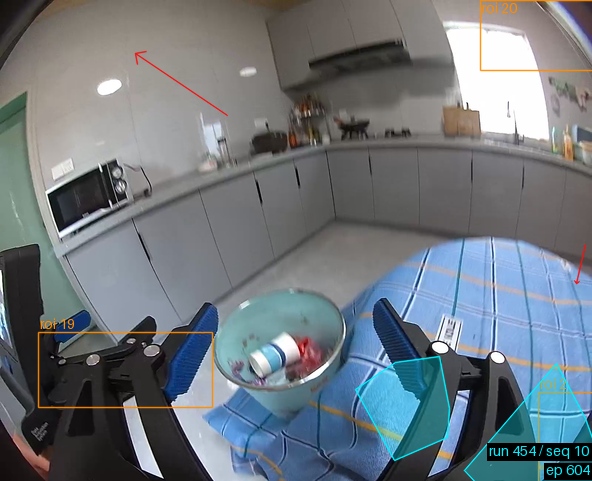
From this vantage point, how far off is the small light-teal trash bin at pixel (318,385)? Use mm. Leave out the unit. 287
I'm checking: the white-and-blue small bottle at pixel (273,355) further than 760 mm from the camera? No.
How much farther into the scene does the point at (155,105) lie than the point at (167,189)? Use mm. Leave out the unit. 207
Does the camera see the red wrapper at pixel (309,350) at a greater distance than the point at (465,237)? No.
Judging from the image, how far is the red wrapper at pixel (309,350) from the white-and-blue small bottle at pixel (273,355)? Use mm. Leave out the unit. 75
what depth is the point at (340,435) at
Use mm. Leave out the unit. 210
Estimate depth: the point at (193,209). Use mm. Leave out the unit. 1125
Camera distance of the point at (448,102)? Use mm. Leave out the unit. 1415
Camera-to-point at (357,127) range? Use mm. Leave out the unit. 1811
